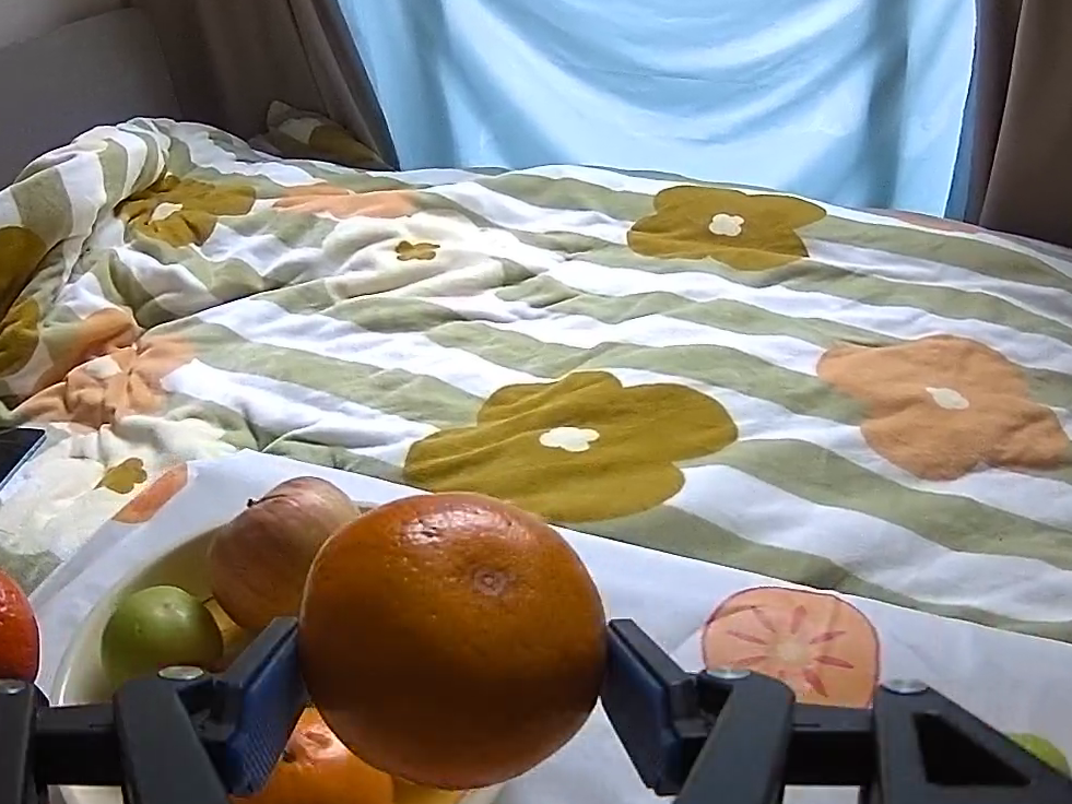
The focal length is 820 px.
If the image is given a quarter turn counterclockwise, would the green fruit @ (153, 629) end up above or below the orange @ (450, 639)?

below

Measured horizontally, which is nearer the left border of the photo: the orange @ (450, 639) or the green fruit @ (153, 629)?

the green fruit

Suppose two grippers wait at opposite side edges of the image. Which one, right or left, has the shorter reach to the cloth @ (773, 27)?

right

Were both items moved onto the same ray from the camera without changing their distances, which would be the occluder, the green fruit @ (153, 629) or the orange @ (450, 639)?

the orange

